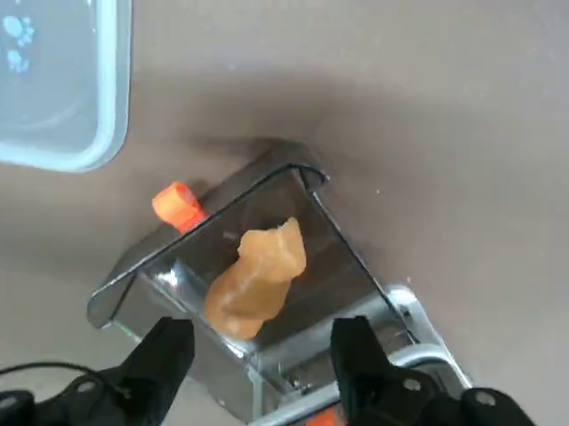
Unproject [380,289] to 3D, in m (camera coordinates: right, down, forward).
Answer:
(0.056, 0.044, 0.206)

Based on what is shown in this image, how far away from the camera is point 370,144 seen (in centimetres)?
17.7

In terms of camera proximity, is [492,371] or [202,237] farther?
[492,371]

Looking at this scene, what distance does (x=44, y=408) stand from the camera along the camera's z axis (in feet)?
0.27

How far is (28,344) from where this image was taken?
8.99 inches

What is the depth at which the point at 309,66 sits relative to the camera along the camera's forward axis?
0.518 ft

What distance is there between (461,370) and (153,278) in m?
0.24

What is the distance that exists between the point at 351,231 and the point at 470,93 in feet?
0.30

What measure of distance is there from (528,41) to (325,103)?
9.7 cm

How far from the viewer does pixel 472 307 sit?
0.23 metres

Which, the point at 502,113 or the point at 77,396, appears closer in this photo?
the point at 77,396

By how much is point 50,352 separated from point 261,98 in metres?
0.22

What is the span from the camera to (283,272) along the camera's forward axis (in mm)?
167

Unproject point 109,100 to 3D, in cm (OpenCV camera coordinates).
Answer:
(-8.2, -5.4, 15.8)

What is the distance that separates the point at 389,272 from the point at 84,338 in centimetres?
20.7

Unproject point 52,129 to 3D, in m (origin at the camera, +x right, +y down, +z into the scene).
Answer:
(-0.113, -0.042, 0.164)

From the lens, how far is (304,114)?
0.17m

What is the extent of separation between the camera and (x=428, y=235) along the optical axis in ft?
0.67

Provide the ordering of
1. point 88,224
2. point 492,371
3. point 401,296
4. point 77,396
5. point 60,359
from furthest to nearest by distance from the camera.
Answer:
point 492,371, point 60,359, point 401,296, point 88,224, point 77,396

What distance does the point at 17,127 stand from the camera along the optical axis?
0.16 meters

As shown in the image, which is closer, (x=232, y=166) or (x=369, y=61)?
(x=369, y=61)

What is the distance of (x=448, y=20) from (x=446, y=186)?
0.270 ft

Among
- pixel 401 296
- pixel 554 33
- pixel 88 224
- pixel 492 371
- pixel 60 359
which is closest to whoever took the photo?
pixel 554 33
